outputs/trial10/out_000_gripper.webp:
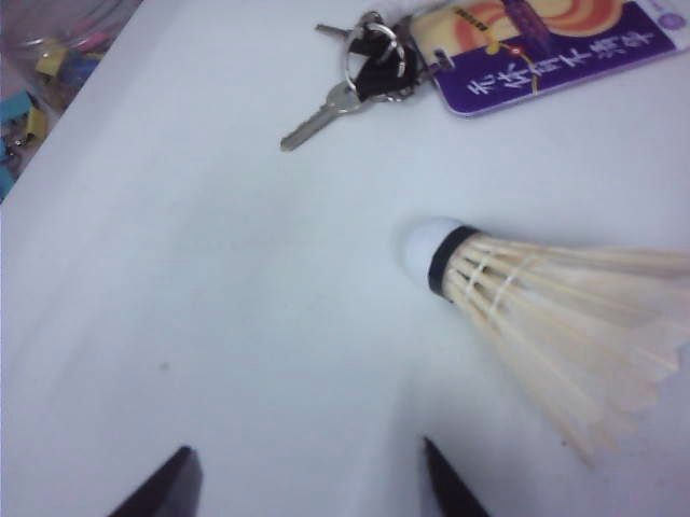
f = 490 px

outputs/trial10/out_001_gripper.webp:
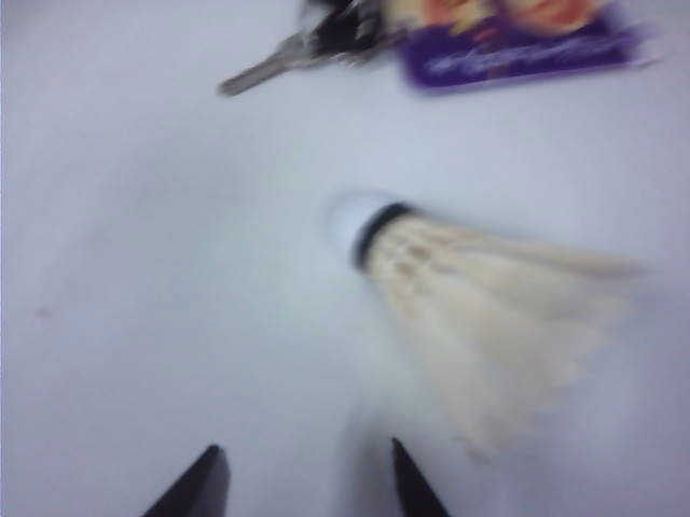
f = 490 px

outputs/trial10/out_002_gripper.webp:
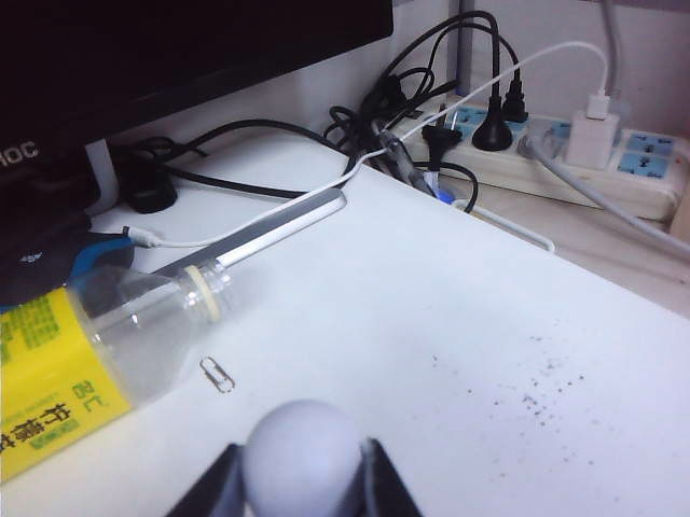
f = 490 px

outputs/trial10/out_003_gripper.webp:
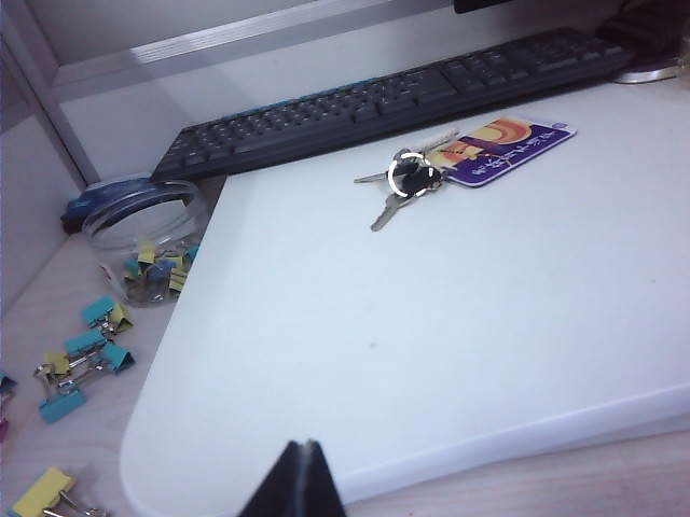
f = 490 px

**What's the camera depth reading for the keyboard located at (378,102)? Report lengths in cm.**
45.8cm.

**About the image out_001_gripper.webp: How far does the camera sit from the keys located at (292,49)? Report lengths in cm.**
20.9cm.

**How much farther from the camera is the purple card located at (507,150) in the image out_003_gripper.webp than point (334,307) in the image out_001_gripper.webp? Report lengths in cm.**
20.6cm.

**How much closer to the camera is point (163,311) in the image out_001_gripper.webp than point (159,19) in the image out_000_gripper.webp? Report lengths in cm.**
12.6cm.

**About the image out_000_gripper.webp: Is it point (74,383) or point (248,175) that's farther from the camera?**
Point (248,175).

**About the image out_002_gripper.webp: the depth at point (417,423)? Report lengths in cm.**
21.8cm.

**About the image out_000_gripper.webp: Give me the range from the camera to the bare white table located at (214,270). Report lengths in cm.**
19.4cm.

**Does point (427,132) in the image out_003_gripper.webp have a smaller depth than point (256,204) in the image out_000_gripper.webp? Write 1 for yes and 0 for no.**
0

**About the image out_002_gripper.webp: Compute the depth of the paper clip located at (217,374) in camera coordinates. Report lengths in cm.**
25.0cm.

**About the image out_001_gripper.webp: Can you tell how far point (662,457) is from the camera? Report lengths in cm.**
14.0cm.

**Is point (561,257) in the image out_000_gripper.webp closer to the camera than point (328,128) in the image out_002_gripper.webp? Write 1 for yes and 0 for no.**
1

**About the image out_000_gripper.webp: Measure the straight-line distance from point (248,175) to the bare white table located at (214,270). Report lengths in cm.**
4.7cm.

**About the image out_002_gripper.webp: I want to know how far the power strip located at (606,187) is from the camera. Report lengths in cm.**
40.7cm.

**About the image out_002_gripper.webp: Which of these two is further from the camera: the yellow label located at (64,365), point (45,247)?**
Point (45,247).

